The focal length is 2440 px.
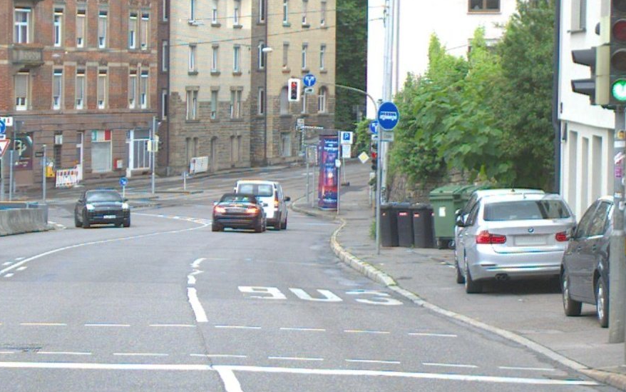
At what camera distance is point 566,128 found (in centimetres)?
4727

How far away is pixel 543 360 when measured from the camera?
23906 mm

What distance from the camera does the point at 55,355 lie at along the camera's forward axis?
22.8 m

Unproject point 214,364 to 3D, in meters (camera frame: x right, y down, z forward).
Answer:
(-0.87, 1.49, 21.75)

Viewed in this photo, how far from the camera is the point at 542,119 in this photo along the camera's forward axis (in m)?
47.5

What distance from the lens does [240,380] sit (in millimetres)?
20098

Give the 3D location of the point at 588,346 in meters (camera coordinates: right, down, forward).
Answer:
(2.83, 1.54, 25.34)

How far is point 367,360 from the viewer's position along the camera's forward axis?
75.1 ft

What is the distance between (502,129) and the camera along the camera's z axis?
48691mm

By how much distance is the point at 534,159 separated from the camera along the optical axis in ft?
159

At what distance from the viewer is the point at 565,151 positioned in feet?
158
